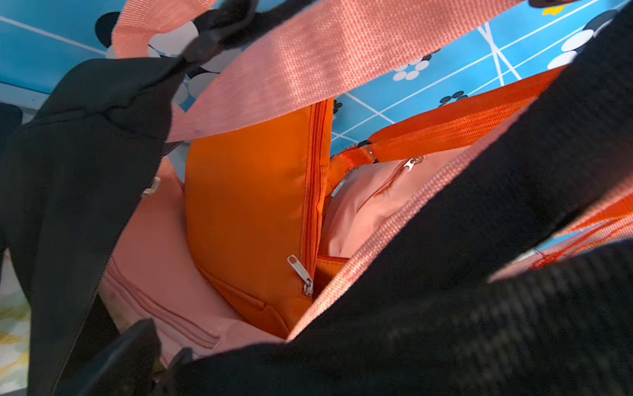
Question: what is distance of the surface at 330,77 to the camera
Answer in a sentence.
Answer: It's about 0.134 m away.

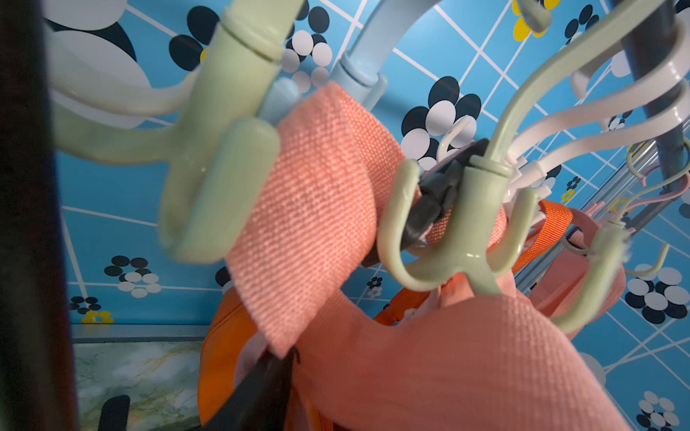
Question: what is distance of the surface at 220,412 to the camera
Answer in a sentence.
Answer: It's about 0.067 m away.

